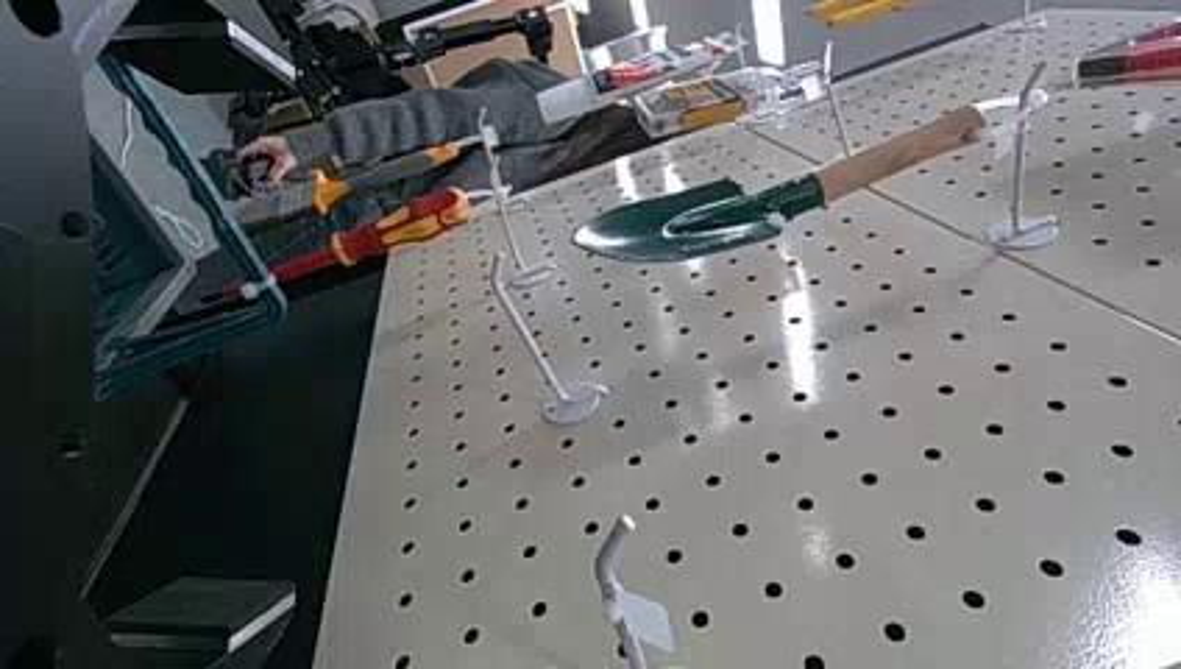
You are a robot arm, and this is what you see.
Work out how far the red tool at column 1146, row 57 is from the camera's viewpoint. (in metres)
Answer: approximately 0.326 metres
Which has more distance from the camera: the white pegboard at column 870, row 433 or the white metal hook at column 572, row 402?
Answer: the white metal hook
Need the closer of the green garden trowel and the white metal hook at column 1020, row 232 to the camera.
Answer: the green garden trowel
